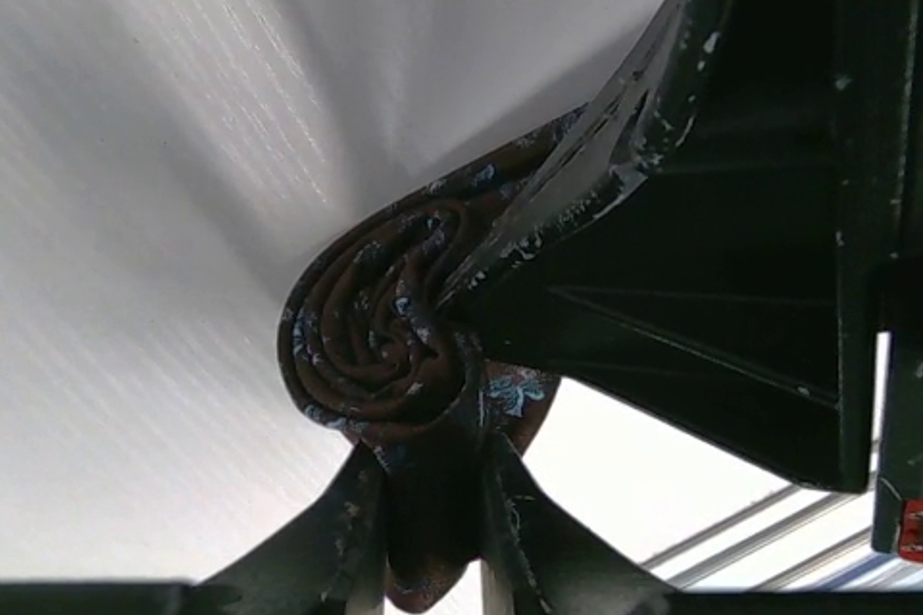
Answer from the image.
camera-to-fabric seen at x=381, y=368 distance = 133 mm
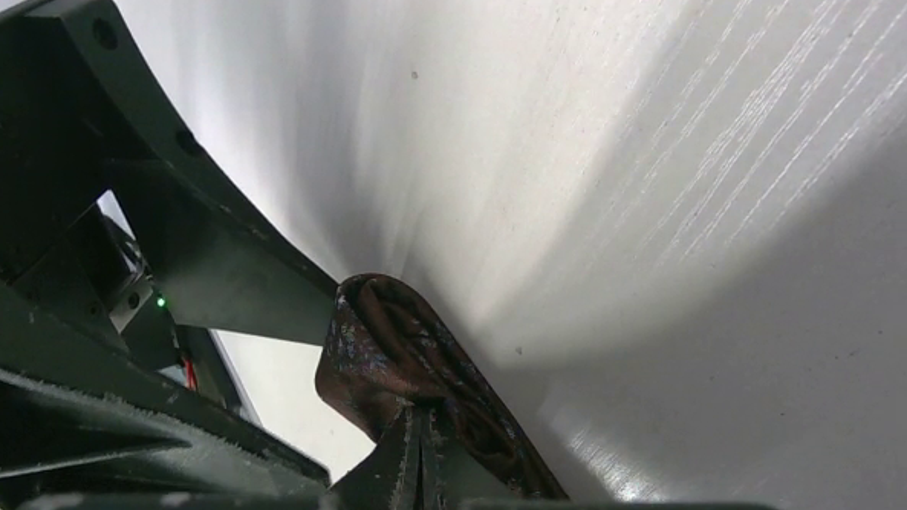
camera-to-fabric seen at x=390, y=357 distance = 148 mm
